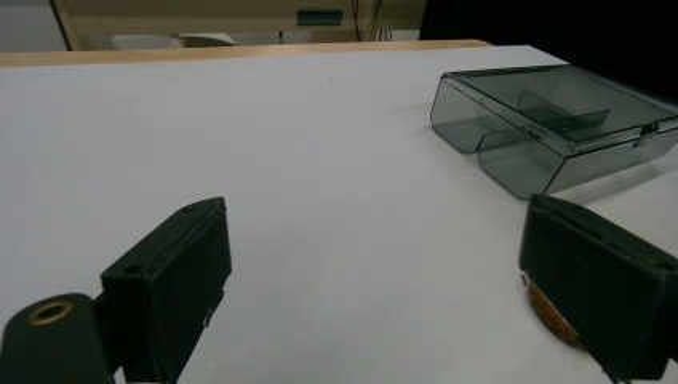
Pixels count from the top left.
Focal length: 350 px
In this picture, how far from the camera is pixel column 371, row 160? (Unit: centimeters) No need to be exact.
26 cm
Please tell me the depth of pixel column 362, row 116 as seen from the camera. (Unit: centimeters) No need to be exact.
32 cm
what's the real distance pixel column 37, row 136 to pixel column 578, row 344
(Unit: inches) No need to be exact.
13 in
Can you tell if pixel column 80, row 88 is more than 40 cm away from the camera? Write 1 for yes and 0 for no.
0
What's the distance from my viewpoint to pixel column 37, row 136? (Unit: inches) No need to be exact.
9 in
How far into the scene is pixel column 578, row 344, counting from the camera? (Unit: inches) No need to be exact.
6 in
